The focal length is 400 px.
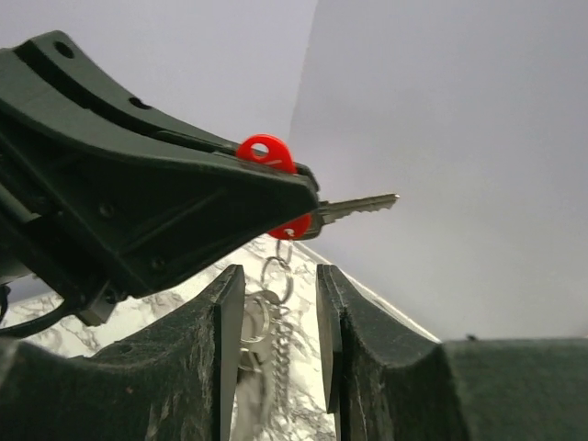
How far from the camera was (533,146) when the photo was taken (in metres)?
0.58

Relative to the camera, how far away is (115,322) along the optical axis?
614 millimetres

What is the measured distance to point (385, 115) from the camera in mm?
732

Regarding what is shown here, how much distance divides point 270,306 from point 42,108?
0.63 metres

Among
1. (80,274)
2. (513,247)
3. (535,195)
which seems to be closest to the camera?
(80,274)

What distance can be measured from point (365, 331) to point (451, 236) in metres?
0.67

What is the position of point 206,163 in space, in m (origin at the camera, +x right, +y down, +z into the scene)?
(-0.032, -0.020, 0.144)

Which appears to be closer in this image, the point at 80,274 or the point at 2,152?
the point at 2,152

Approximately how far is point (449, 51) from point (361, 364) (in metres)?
0.68

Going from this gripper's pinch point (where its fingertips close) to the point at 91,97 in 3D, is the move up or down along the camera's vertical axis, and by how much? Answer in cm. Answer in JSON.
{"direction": "up", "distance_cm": 6.5}

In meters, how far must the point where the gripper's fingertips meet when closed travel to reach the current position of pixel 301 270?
0.71

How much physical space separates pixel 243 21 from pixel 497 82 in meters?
0.43

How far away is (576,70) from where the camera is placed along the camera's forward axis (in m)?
0.52

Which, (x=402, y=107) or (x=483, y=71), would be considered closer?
(x=483, y=71)

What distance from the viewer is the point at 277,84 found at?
819 mm

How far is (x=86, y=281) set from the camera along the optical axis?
0.15 meters

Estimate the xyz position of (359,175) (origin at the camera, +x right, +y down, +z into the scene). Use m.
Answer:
(0.133, -0.090, 0.804)

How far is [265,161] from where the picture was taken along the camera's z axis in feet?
0.51

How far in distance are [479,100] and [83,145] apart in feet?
2.04

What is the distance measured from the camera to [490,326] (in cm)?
68.8

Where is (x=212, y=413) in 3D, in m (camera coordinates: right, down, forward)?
(-0.019, 0.046, 0.094)

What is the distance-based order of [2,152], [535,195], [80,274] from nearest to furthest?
[2,152]
[80,274]
[535,195]

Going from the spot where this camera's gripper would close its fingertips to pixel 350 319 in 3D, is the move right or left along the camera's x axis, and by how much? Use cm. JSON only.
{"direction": "right", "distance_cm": 1.8}

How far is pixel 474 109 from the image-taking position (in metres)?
0.62

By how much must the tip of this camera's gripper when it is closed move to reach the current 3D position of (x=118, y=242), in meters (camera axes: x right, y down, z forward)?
(-0.063, -0.011, 0.005)

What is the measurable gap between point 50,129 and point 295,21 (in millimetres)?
739

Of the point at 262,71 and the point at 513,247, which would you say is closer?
the point at 513,247
